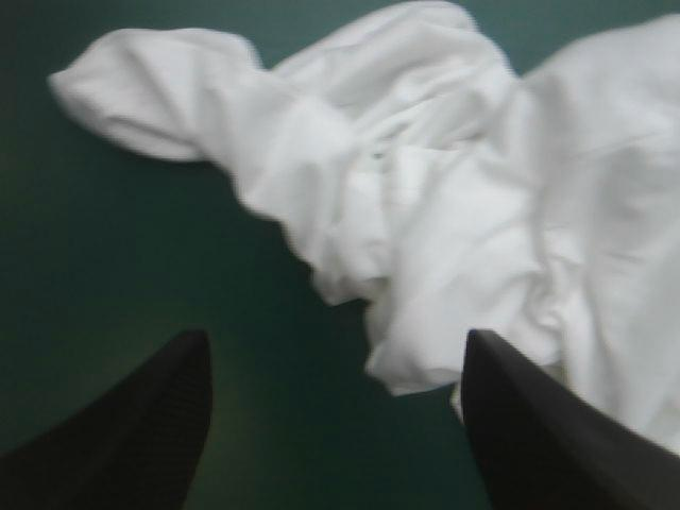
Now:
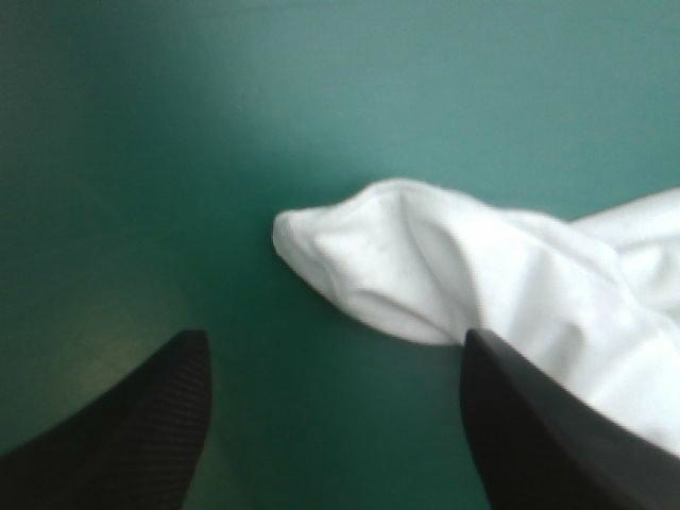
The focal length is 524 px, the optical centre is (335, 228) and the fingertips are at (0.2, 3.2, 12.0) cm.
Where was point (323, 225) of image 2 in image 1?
[72, 74]
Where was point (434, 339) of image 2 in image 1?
[184, 153]
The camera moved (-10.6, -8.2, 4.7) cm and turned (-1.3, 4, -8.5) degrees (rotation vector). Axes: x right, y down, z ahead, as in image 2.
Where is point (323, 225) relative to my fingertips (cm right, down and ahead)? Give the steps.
Same point in image 1: (72, 74)
Lens distortion: small
With the camera's turn undone = (72, 74) rotated by (1.3, -4, 8.5) degrees = (50, 13)
Disparity in x = 50 − 323 = -273 px
Pixels from centre = 50 − 335 = -285 px
Depth = (focal length × move right − pixels from centre × move ahead) ÷ disparity = (524 × (-10.6) − (-285) × 4.7) ÷ (-273) = (-5554.4 − (-1339.5)) ÷ (-273) = -4214.9 ÷ (-273) = 15.4 cm
Right of the camera = (x − centre x) × depth ÷ focal length = (323 − 335) × 15.4 ÷ 524 = -0.4 cm
Down from the camera = (y − centre y) × depth ÷ focal length = (225 − 228) × 15.4 ÷ 524 = -0.1 cm
Offset = (right, down, depth) − fingertips = (-0.4, -0.1, 15.4) − (0.2, 3.2, 12.0) = (-0.6, -3.3, 3.4) cm
Would the fingertips close on that exact spot? no
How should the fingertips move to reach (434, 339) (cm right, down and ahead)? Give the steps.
Same point in image 1: (184, 153)
Lens distortion: small
With the camera's turn undone = (184, 153) rotated by (1.3, -4, 8.5) degrees = (157, 114)
Disparity in x = 157 − 434 = -277 px
Pixels from centre = 157 − 335 = -178 px
Depth = (focal length × move right − pixels from centre × move ahead) ÷ disparity = (524 × (-10.6) − (-178) × 4.7) ÷ (-277) = (-5554.4 − (-836.6)) ÷ (-277) = -4717.8 ÷ (-277) = 17.0 cm
Right of the camera = (x − centre x) × depth ÷ focal length = (434 − 335) × 17.0 ÷ 524 = 3.2 cm
Down from the camera = (y − centre y) × depth ÷ focal length = (339 − 228) × 17.0 ÷ 524 = 3.6 cm
Offset = (right, down, depth) − fingertips = (3.2, 3.6, 17.0) − (0.2, 3.2, 12.0) = (3.0, 0.4, 5.0) cm
Would the fingertips close on that exact spot? no
